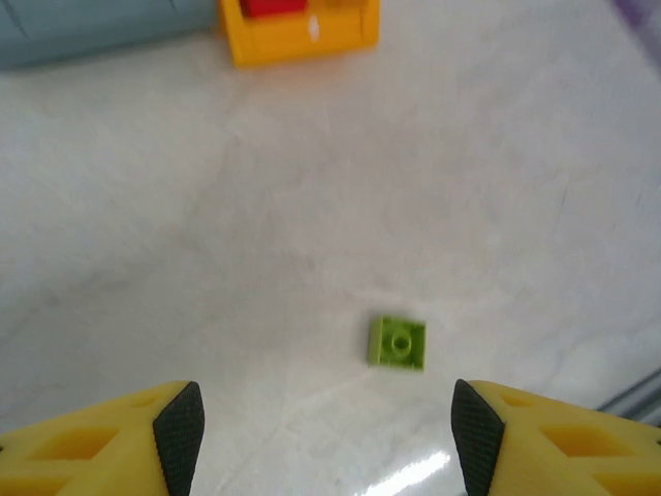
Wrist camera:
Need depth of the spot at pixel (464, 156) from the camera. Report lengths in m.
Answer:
0.347 metres.
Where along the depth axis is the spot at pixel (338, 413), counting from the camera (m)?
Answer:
0.257 metres.
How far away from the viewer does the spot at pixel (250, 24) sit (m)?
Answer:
0.276 metres.
